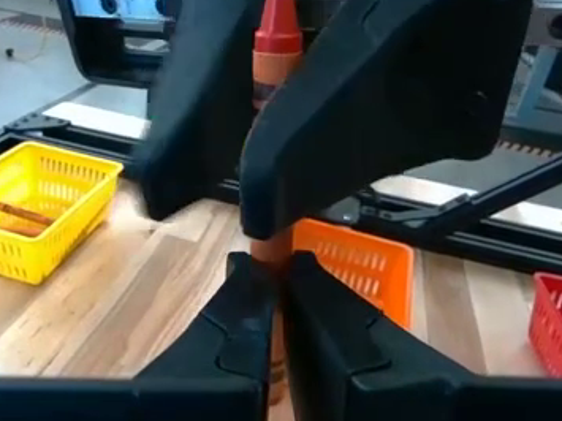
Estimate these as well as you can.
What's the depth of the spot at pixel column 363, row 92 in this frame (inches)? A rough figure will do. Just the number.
3
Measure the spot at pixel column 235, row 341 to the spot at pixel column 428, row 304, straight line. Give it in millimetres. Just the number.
444
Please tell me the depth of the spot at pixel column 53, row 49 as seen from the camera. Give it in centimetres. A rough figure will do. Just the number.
380
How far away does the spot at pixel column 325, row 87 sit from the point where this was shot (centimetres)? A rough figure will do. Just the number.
8
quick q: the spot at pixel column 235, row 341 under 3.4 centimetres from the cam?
No
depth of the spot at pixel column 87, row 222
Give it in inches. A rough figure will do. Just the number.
18
